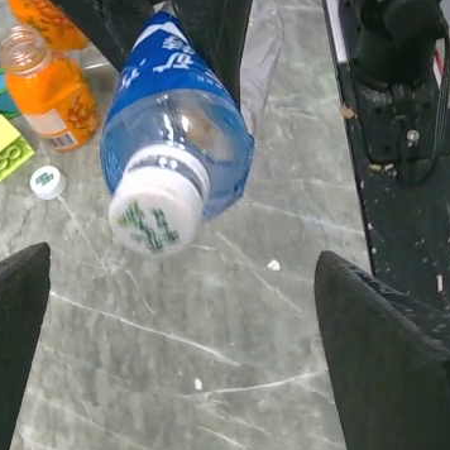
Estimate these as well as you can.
**Which is the shorter reach from the fingertips, the white cap near (47,183) or the orange bottle near (30,6)?**
The white cap

